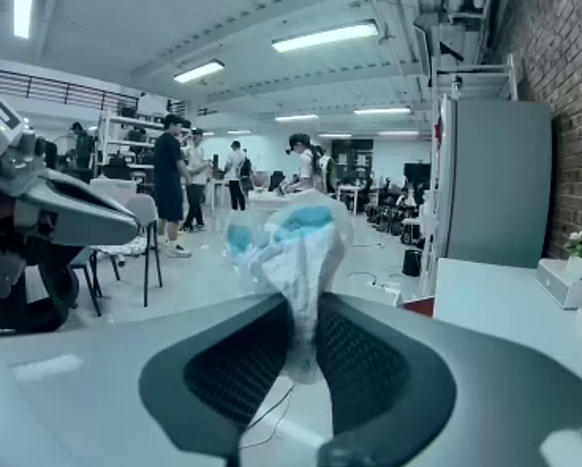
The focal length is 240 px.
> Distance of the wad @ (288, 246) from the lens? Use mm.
113
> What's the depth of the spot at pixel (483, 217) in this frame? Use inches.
37.5
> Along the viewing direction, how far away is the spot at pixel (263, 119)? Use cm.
449.6
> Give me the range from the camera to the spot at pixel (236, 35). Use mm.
2202
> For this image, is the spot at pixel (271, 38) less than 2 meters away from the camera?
no
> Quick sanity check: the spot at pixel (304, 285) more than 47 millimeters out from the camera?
yes
